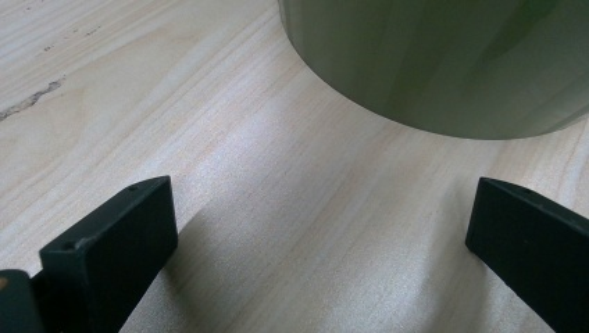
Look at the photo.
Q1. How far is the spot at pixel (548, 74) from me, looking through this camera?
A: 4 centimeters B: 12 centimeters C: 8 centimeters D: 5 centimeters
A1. C: 8 centimeters

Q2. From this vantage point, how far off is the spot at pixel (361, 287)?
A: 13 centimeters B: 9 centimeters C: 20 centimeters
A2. B: 9 centimeters

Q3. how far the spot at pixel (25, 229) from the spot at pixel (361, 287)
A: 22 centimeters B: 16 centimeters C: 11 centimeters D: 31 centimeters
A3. C: 11 centimeters

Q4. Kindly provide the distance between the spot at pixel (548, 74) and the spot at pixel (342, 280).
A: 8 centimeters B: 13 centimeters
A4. A: 8 centimeters

